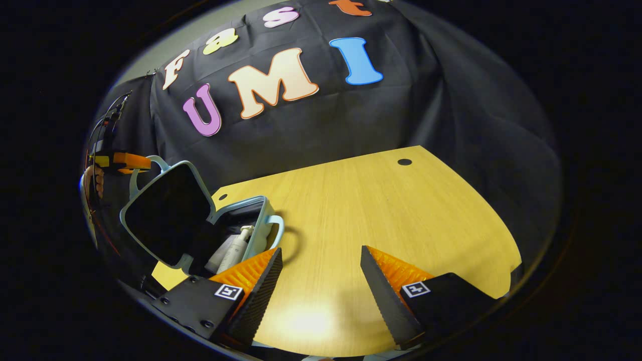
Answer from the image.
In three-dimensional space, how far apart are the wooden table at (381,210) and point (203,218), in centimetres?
Approx. 52.4 cm.

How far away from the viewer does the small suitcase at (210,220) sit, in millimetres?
Approx. 412 mm.

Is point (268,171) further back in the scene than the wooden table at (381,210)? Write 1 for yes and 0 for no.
1

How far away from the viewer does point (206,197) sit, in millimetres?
Approx. 409 mm.

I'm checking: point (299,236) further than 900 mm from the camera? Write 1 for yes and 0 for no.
0

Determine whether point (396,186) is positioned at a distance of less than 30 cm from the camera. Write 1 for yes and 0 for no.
0

